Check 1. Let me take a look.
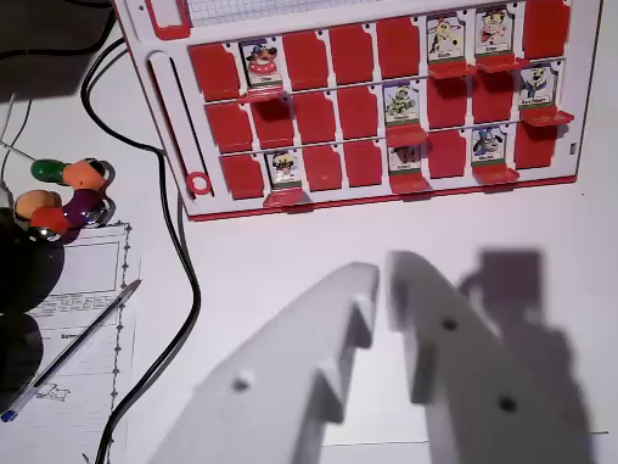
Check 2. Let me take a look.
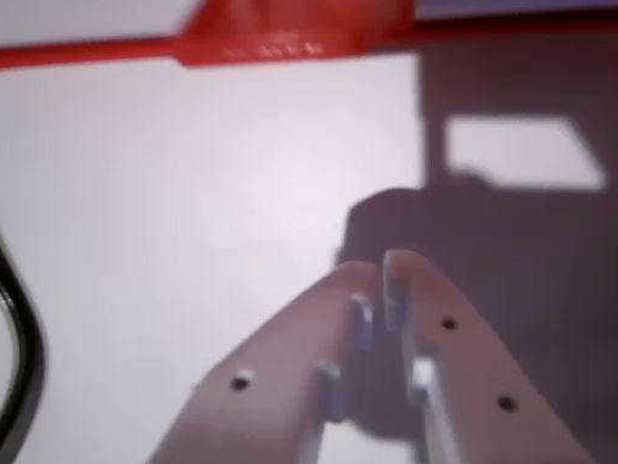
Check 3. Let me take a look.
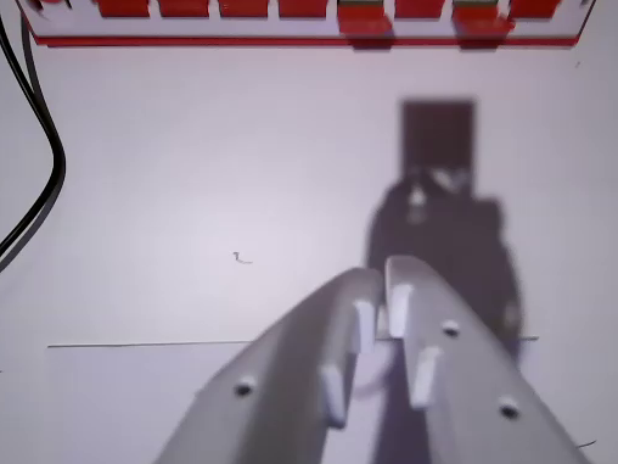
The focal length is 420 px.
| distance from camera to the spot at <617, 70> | 24 centimeters |
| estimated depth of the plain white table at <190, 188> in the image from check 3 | 25 centimeters |
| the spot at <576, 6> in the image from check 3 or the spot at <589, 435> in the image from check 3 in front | The spot at <576, 6> in the image from check 3 |
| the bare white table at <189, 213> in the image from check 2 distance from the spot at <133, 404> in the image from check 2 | 5 centimeters |
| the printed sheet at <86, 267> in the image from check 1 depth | 37 centimeters |
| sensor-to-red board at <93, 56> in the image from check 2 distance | 9 centimeters |
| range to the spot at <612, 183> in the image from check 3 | 25 centimeters |
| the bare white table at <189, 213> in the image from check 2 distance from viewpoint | 10 centimeters |
